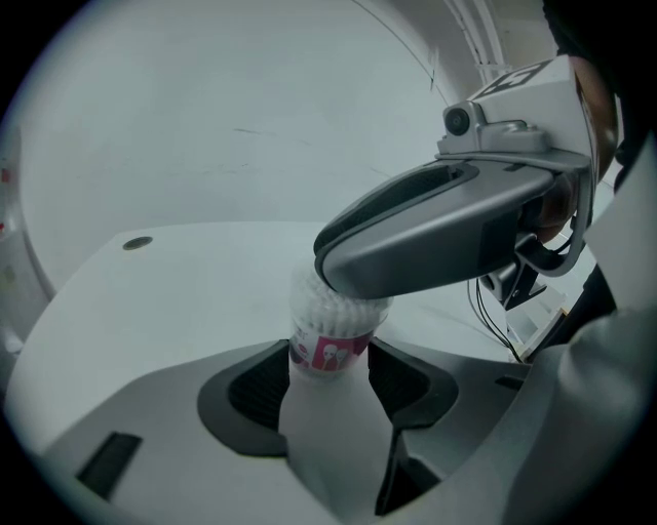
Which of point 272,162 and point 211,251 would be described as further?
point 272,162

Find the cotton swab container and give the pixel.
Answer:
[330, 341]

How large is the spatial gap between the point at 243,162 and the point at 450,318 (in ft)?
2.485

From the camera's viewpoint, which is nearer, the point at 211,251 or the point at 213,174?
the point at 211,251

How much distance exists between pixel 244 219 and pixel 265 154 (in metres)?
0.277

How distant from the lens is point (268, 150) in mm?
503

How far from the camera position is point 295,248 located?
12.92 inches

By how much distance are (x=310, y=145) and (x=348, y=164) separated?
0.231 m

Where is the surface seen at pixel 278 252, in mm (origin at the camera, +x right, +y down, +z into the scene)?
(-99, -21, 296)

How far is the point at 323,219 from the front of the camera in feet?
2.633

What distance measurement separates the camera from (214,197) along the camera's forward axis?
0.477m

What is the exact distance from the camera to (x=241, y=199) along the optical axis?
0.541 metres

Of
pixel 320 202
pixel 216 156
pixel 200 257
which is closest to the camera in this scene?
pixel 200 257

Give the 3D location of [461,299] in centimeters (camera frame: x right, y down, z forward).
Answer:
(29.5, 8.2, 28.0)

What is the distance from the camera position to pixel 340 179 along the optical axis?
0.742 metres

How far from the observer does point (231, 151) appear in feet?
1.424

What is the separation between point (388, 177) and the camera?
91.4 centimetres

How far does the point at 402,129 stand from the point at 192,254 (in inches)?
50.06
